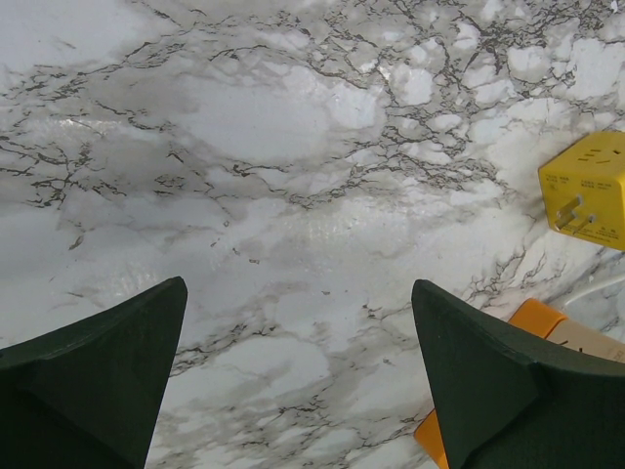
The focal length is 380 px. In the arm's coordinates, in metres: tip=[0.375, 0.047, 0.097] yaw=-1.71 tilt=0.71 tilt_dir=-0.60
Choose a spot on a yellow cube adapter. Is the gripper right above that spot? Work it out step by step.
Yellow cube adapter: at (582, 181)
Spot straight below the gripper: (253, 239)
Offset right in the image ≈ 0.220 m
Offset up in the image ≈ 0.031 m
Image right, in the arm's axes = (cos(yaw), sin(yaw)) = (cos(-1.71), sin(-1.71)) = (-0.139, -0.990)
Image up, in the arm's axes = (-sin(yaw), cos(yaw)) = (0.990, -0.139)
Move = offset right × image right + offset up × image up = 0.220 × (-0.139, -0.990) + 0.031 × (0.990, -0.139) = (0.000, -0.222) m
Goal = tip + move = (0.375, 0.047) + (0.000, -0.222) = (0.375, -0.175) m
Length of the move = √(0.000² + (-0.222)²) = 0.222 m
Lined up (within 0.02 m)? 0.222 ≥ 0.02, so no
